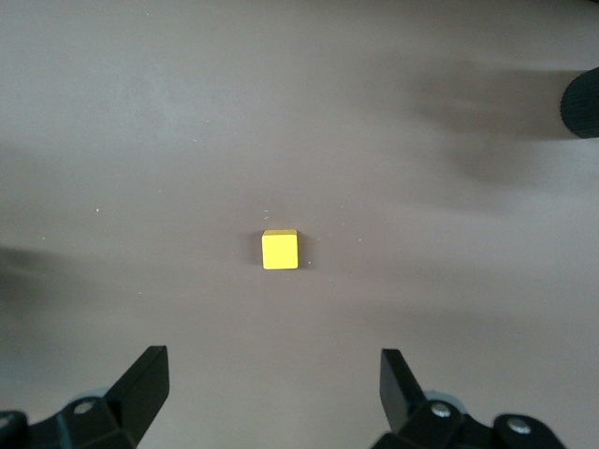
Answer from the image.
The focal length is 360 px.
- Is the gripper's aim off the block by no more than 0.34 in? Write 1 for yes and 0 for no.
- 0
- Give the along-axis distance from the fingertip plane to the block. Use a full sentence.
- The remaining forward travel before the fingers are even with the block is 13.8 in.
